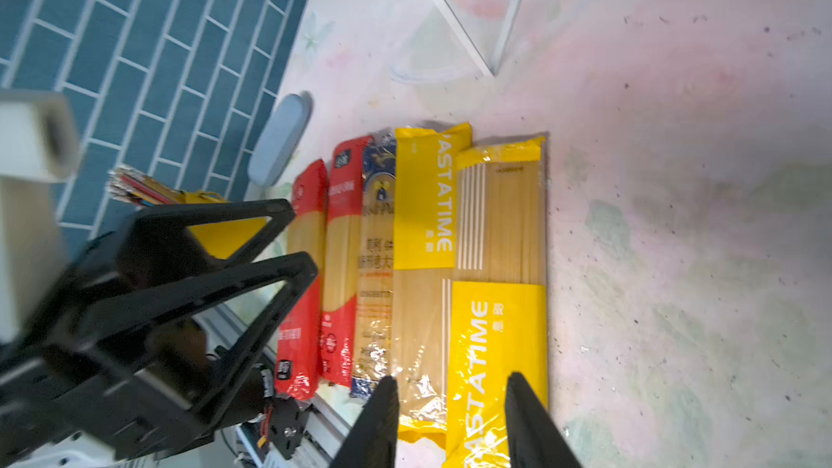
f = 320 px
How big is the gap between the gripper tips and the yellow pack near (497, 311)? Give it in m.
Answer:
0.19 m
